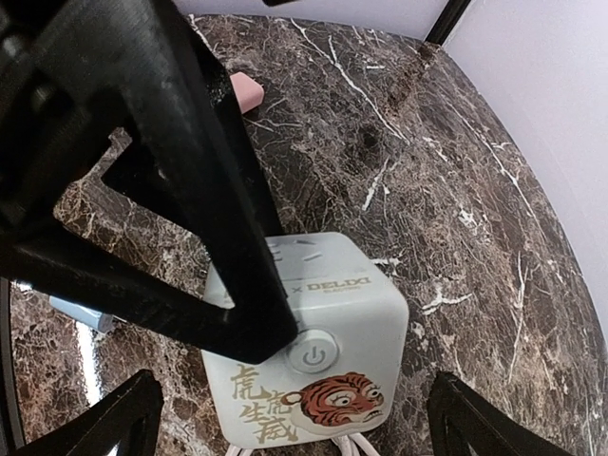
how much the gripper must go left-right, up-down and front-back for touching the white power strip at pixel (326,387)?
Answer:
0.8 centimetres right, then 1.3 centimetres up, then 0.7 centimetres back
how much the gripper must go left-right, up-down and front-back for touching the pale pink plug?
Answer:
4.7 centimetres left, then 7.9 centimetres up, then 27.5 centimetres forward
